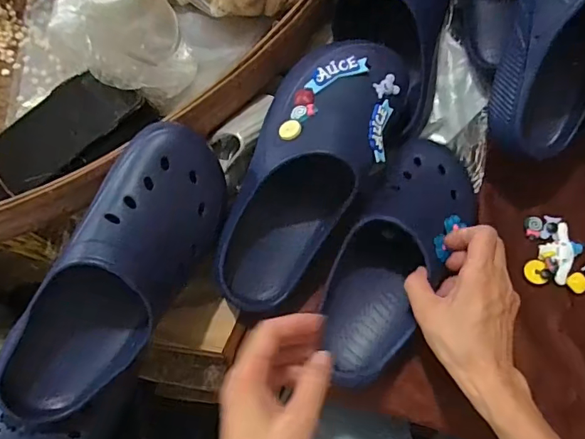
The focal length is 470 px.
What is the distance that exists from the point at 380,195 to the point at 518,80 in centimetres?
16.4

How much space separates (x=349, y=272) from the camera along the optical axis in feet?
1.538

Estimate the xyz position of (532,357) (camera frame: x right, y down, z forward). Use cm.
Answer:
(22.9, 13.2, 44.7)

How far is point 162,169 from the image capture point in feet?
1.348

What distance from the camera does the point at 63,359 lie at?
417 millimetres

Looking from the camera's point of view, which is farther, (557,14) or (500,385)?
(557,14)

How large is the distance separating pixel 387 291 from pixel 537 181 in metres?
0.222

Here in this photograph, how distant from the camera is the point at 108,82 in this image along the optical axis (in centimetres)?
49.0

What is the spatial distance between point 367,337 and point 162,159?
0.792ft

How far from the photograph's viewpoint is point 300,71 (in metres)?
0.464

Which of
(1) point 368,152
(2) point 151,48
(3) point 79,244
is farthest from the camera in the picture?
(2) point 151,48

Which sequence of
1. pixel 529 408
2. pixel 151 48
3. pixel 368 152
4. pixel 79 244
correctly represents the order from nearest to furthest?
pixel 529 408 → pixel 79 244 → pixel 368 152 → pixel 151 48

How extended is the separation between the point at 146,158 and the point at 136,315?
14.0 centimetres

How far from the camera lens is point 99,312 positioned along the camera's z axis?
414 millimetres

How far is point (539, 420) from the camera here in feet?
1.080

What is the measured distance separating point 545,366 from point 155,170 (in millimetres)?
401

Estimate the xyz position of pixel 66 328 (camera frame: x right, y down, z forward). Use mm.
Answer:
(-191, 92, 408)

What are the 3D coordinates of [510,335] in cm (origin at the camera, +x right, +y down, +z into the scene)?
(17.1, 9.1, 36.6)

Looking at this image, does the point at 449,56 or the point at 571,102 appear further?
the point at 449,56

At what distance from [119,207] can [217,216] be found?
9.1 centimetres

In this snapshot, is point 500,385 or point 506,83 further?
point 506,83

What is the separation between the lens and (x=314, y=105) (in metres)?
0.442

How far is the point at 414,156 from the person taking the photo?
0.484 metres
